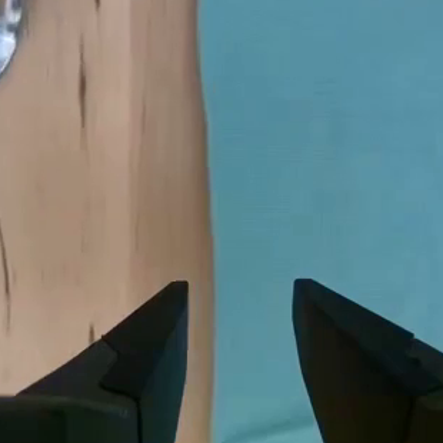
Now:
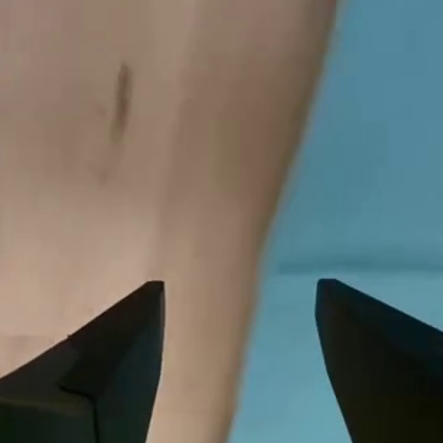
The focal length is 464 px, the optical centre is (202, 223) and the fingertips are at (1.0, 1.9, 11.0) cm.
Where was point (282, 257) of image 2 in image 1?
[223, 434]
